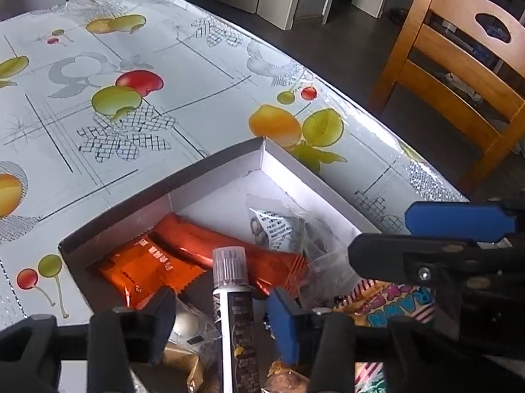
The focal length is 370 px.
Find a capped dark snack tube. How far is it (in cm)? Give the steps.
Pixel: (235, 322)
Opposite edges: (219, 323), (254, 320)
Size in pixels = sqrt((254 - 219)^2 + (323 - 320)^2) = 35 px
Physical size ≈ 2.0 cm
Depth = focal length * physical size / size in pixels = 370 * 2.0 / 35 = 21.1 cm
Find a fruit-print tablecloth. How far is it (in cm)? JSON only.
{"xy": [24, 114], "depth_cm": 34.8}
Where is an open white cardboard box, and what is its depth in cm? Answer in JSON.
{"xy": [308, 177], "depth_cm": 29.1}
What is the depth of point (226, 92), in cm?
40.3
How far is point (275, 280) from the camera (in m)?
0.217
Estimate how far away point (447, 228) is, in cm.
14.5
